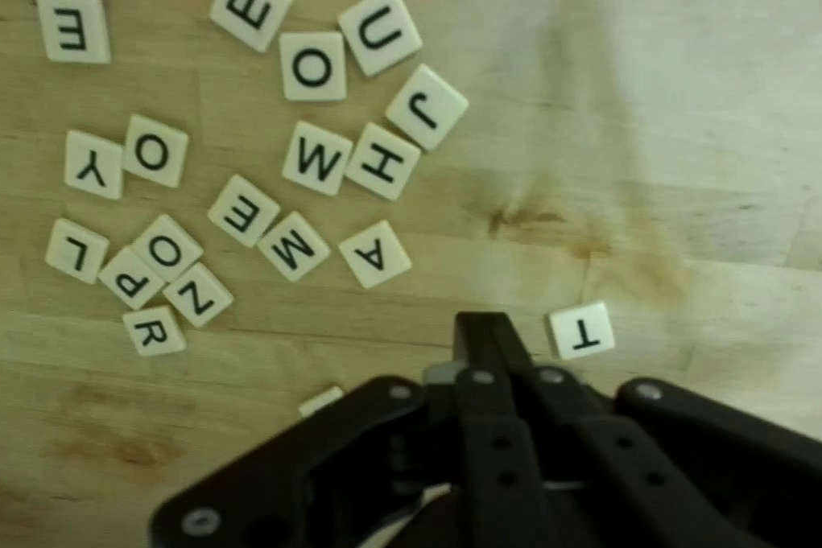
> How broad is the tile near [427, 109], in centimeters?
About 1.9 cm across.
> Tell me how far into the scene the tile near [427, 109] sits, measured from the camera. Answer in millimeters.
Estimated at 178 mm.
